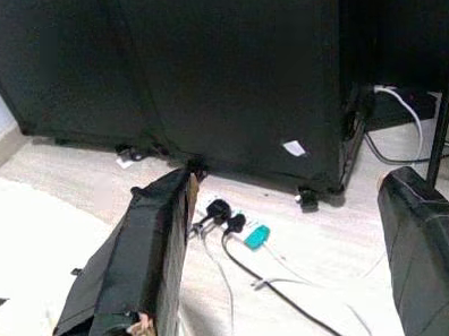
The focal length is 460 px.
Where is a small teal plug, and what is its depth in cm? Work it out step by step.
Position in the image: (255, 234)
Opposite edges: (248, 247), (268, 227)
Size in pixels = √((268 − 248)² + (247 − 227)²) = 28 px
True size ≈ 5.8 cm
Depth = focal length × true size ÷ size in pixels = 460 × 5.8 ÷ 28 = 95.3 cm
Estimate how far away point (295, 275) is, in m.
0.88
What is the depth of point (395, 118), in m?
1.14
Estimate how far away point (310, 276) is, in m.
0.88
